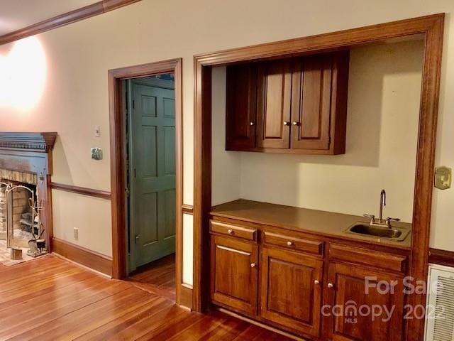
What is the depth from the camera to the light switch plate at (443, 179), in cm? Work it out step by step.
Edges: (442, 165), (442, 190)
Physical size across the view ≈ 12.7 cm
Size in pixels = 190 − 165 = 25 px
Focal length ≈ 350 px
Distance from the camera = focal length × physical size ÷ size in pixels = 350 × 12.7 ÷ 25 = 177.8 cm
